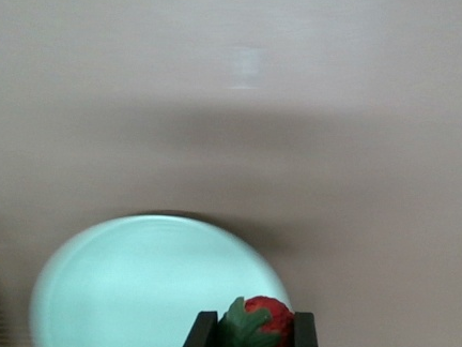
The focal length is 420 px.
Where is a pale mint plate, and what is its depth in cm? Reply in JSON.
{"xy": [119, 298], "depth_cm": 34.7}
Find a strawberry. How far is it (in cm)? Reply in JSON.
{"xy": [257, 327], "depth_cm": 14.6}
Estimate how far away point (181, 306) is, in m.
0.351
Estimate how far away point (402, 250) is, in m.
0.350
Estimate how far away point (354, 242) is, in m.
0.347
